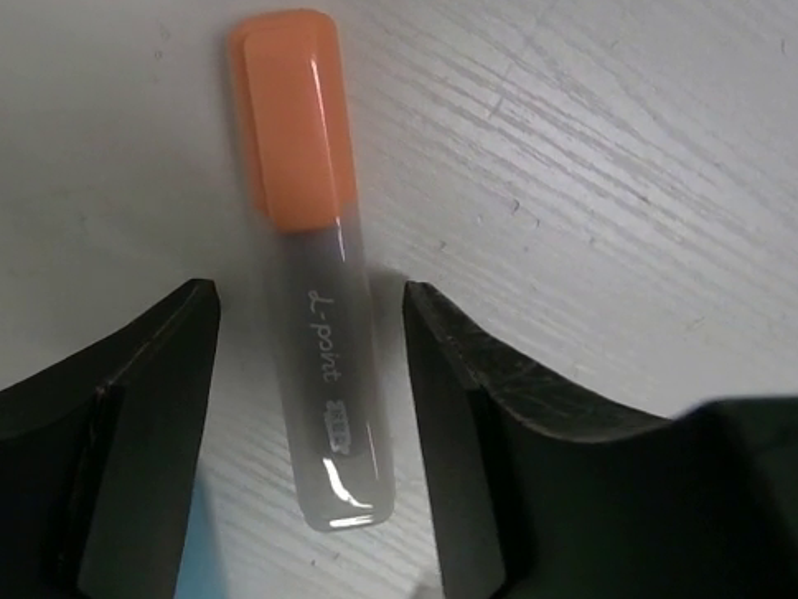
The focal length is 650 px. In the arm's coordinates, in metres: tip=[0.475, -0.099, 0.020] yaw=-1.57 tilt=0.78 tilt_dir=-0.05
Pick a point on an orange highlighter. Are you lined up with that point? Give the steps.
Orange highlighter: pixel (284, 51)
Going straight down, the gripper lands at: (309, 295)
Error right in the picture: about -0.004 m
Error up in the picture: about 0.054 m
Picture right, in the arm's axes = (cos(yaw), sin(yaw)) = (cos(-1.57), sin(-1.57)) = (0.001, -1.000)
Picture up, in the arm's axes = (-sin(yaw), cos(yaw)) = (1.000, 0.001)
Move = error right * picture right + error up * picture up = -0.004 * (0.001, -1.000) + 0.054 * (1.000, 0.001) = (0.054, 0.004) m
Goal = tip + move = (0.475, -0.099) + (0.054, 0.004) = (0.529, -0.095) m
Length of the move = sqrt(0.054^2 + 0.004^2) = 0.054 m
Lined up (within 0.02 m)? 0.054 >= 0.02, so no
